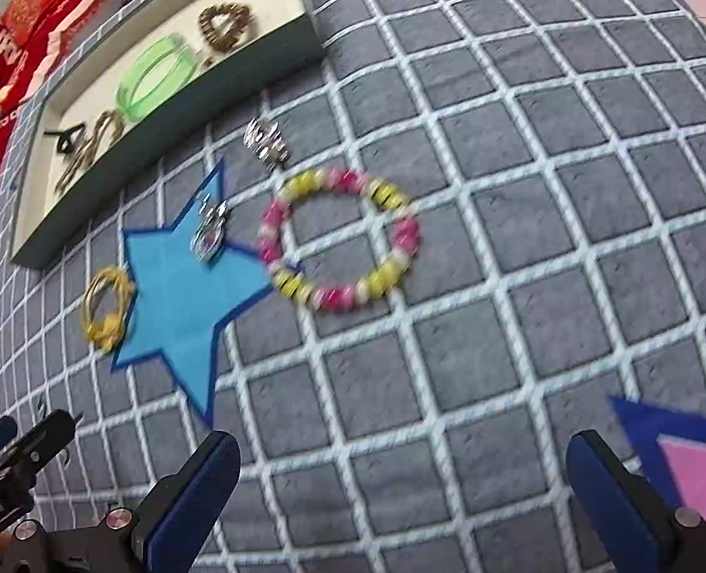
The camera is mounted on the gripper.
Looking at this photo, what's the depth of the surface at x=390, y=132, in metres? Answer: About 0.170 m.
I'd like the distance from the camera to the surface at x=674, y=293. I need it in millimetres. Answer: Approximately 116 mm.
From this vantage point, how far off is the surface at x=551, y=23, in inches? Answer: It's 6.3 in away.
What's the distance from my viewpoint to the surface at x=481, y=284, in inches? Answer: About 5.6 in from the camera.
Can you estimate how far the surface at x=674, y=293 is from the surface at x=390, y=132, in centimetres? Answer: Somewhere around 14.2 cm.
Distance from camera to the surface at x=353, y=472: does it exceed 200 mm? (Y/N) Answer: N
